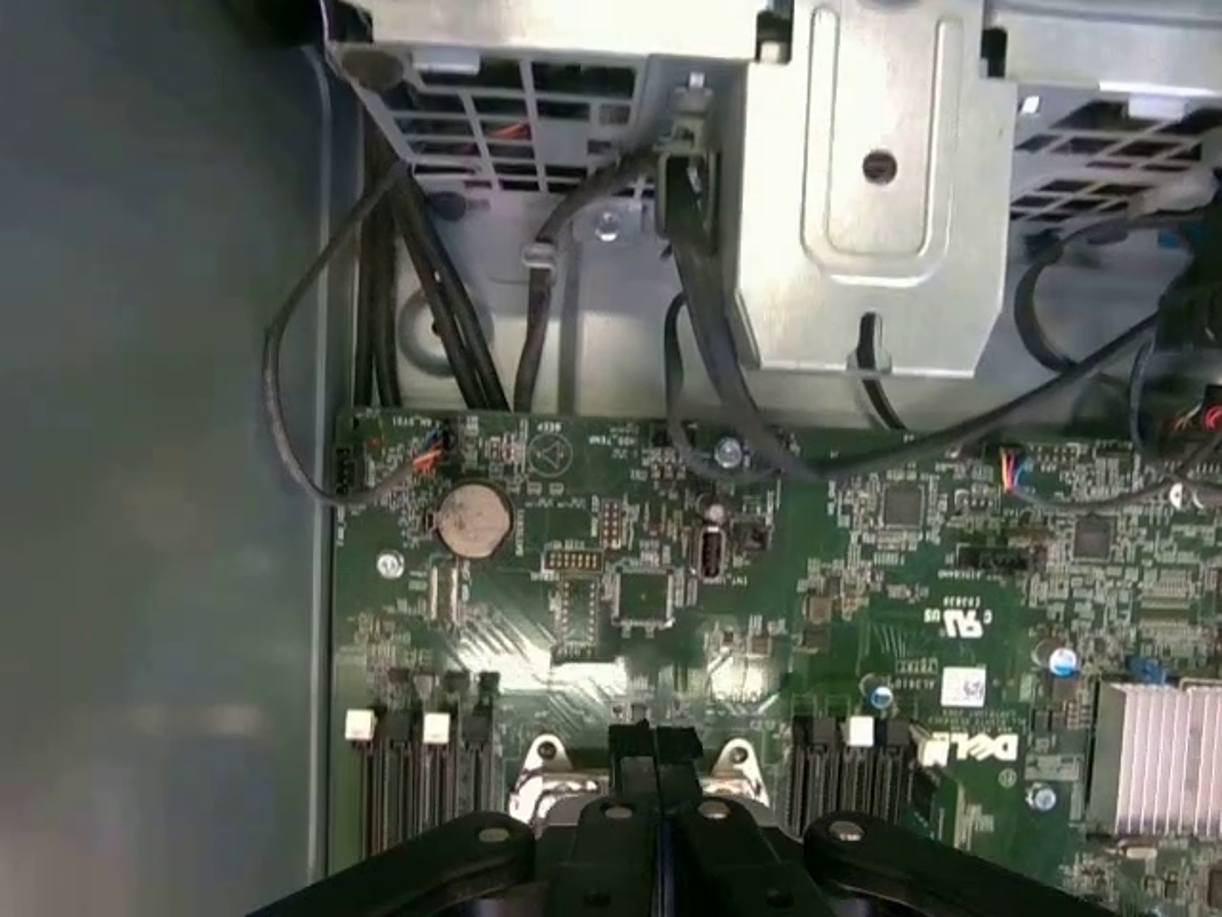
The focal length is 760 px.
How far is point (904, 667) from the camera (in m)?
0.225
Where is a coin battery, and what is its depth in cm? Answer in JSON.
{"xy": [472, 511], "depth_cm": 21.1}
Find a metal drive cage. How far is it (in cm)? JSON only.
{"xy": [879, 191], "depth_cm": 13.3}
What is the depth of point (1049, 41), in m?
0.135
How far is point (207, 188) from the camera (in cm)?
14.1
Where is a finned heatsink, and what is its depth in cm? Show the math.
Location: (1156, 757)
Edge pixels: (1154, 686), (1154, 837)
Size in pixels = 837 - 686 = 151 px
True size ~ 4.5 cm
Depth = focal length * true size / size in pixels = 760 * 4.5 / 151 = 22.6 cm
